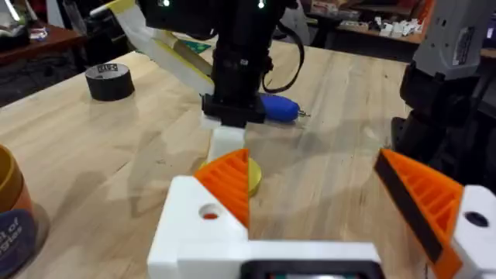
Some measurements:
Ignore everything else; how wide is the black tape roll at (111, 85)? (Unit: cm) approximately 8.1 cm
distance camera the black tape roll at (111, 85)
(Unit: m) approximately 0.562 m
